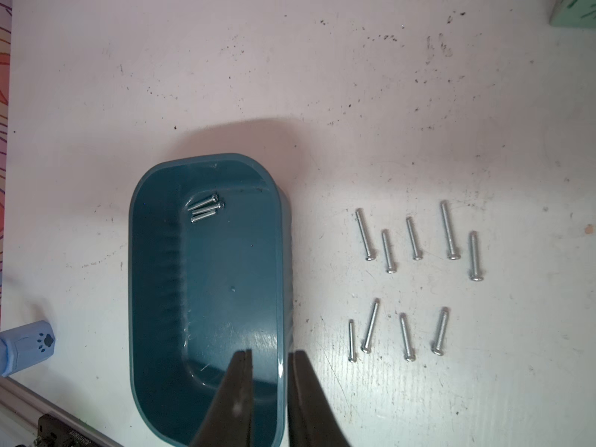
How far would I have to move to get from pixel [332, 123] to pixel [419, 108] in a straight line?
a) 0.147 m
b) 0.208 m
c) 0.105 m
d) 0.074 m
d

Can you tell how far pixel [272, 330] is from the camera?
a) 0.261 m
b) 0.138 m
a

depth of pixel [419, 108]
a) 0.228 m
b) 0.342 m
a

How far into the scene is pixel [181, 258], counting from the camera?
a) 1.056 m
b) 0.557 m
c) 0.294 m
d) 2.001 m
c

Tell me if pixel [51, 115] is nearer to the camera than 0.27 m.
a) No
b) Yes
a

